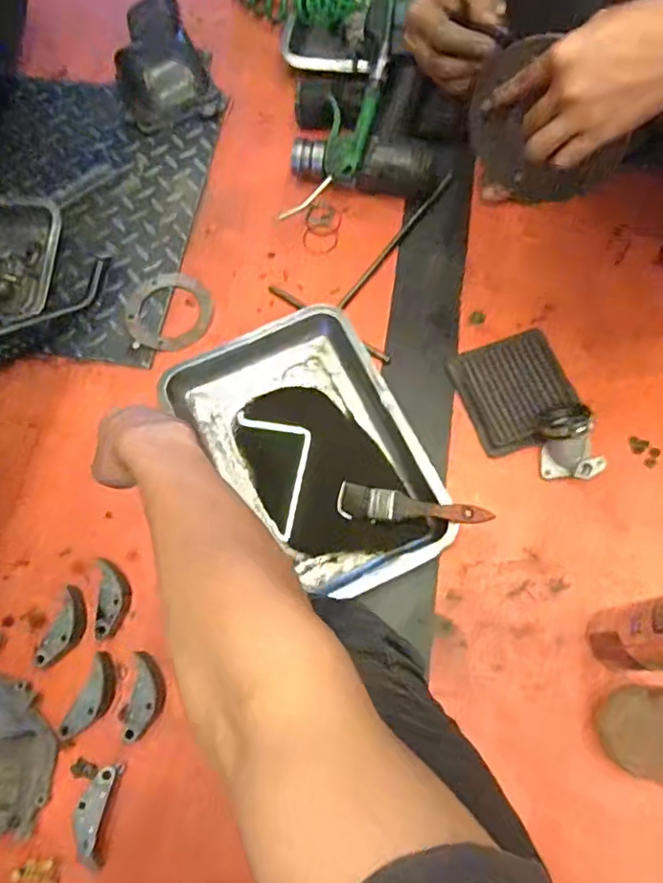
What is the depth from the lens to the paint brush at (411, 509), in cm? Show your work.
Edges: (338, 494), (490, 520)
Actual size parallel to the image plane ≈ 17.2 cm
Apparent size = √((490 - 338)² + (520 - 494)²) = 154 px
Focal length ≈ 580 px
Distance = focal length · actual size / apparent size = 580 · 17.2 / 154 = 64.8 cm
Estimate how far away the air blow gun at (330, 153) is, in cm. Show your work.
Edges: (387, 56), (279, 219)
Actual size parallel to the image plane ≈ 27.2 cm
Apparent size = √((387 - 279)² + (219 - 56)²) = 196 px
Distance = focal length · actual size / apparent size = 580 · 27.2 / 196 = 80.5 cm
